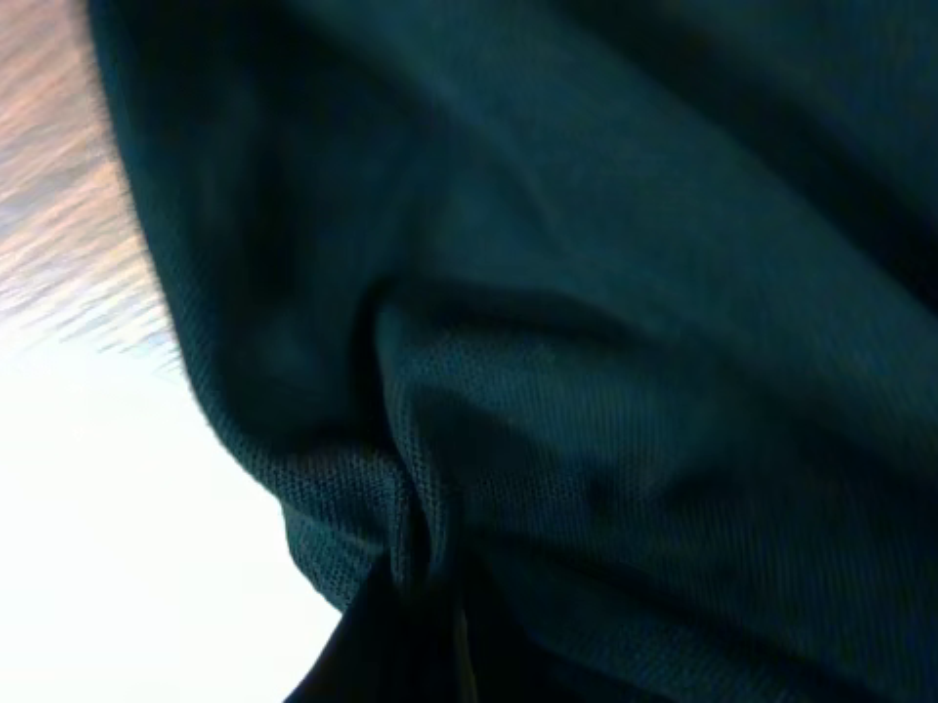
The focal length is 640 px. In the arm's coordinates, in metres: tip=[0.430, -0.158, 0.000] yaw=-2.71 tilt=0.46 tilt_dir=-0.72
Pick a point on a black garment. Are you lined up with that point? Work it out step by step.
Black garment: pixel (606, 254)
Going straight down, the gripper lands at: (439, 552)
Gap right in the picture ≈ 0.027 m
Gap up in the picture ≈ 0.050 m
Picture right, in the arm's axes = (cos(yaw), sin(yaw)) = (cos(-2.71), sin(-2.71)) = (-0.908, -0.418)
Picture up, in the arm's axes = (-sin(yaw), cos(yaw)) = (0.418, -0.908)
Move = gap right × picture right + gap up × picture up = 0.027 × (-0.908, -0.418) + 0.050 × (0.418, -0.908) = (-0.004, -0.057) m
New position = tip + move = (0.430, -0.158) + (-0.004, -0.057) = (0.426, -0.215) m
Distance to move = √((-0.004)² + (-0.057)²) = 0.057 m
Lined up (within 0.02 m)? 0.057 ≥ 0.02, so no
